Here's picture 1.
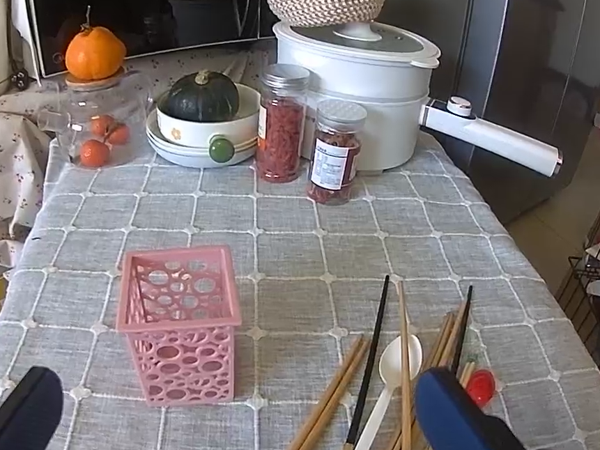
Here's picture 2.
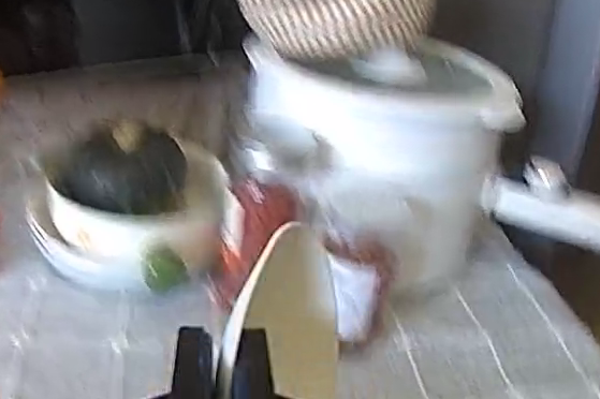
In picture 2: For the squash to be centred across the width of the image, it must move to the right.
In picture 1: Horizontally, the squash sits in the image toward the left.
